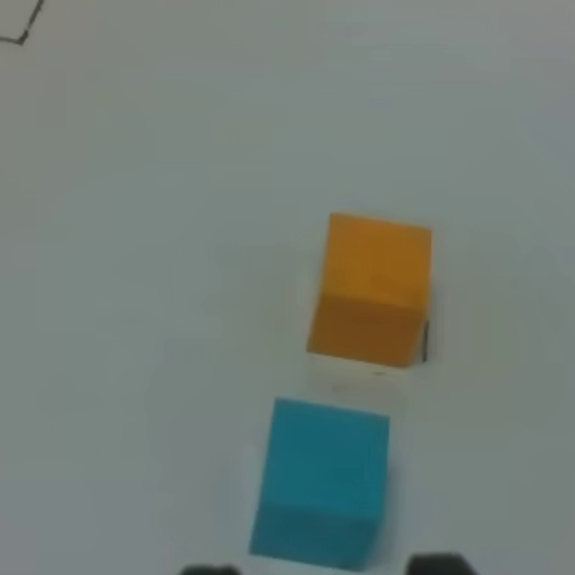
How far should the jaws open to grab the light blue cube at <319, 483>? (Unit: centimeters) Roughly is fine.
About 4 centimeters.

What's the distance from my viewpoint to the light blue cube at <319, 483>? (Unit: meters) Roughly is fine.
About 0.36 meters.

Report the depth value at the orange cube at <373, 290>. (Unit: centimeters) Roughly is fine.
About 41 centimeters.

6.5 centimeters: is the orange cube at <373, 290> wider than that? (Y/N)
N.

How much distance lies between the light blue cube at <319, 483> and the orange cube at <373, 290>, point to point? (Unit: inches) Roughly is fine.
About 3 inches.

